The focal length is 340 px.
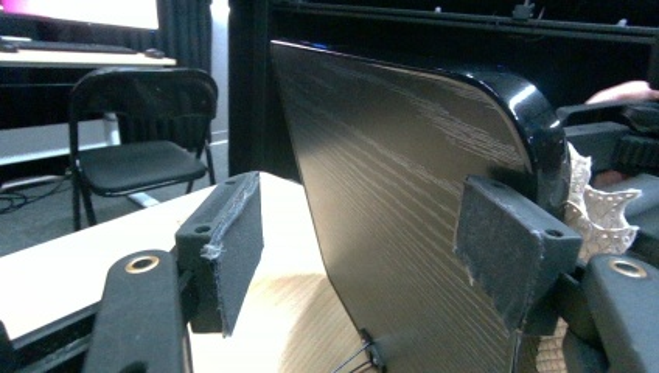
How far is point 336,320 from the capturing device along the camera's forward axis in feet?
1.270

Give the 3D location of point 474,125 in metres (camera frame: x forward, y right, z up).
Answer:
(0.094, 0.041, 0.017)

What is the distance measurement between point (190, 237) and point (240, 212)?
0.017m

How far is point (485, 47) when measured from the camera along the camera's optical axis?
1048 millimetres

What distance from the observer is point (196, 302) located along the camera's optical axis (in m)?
0.075

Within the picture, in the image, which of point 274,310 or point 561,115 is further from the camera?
point 274,310

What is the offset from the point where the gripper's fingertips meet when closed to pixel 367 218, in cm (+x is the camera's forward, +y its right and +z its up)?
(12.4, 1.7, -1.4)

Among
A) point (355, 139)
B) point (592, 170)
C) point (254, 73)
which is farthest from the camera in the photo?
point (254, 73)

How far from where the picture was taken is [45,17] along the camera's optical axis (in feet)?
4.743

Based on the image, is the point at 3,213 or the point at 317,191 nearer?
the point at 317,191

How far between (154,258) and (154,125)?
2357 mm

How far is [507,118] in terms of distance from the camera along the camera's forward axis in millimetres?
84

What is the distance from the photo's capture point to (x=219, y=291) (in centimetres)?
7.5

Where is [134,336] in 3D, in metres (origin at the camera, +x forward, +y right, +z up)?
(0.052, -0.030, -0.023)

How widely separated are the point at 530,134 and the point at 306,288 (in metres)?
0.386

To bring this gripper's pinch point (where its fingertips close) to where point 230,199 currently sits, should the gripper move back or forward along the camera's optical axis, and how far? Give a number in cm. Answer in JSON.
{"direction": "back", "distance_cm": 2.3}

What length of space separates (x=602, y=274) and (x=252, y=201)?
8.2cm

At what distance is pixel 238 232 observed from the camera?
8.7 centimetres

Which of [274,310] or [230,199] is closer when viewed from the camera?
[230,199]

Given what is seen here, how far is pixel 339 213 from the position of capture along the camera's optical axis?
290mm

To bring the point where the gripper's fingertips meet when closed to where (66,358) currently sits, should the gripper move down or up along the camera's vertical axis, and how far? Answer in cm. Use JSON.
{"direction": "down", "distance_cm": 2.2}

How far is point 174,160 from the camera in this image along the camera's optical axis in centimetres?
122.0

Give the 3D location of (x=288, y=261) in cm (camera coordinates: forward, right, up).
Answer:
(47.8, -5.8, -10.6)

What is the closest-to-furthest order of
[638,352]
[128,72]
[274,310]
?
[638,352] → [274,310] → [128,72]

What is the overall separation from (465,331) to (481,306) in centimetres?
3.7

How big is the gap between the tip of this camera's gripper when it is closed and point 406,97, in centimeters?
5.0

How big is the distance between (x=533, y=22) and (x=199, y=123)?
6.879 ft
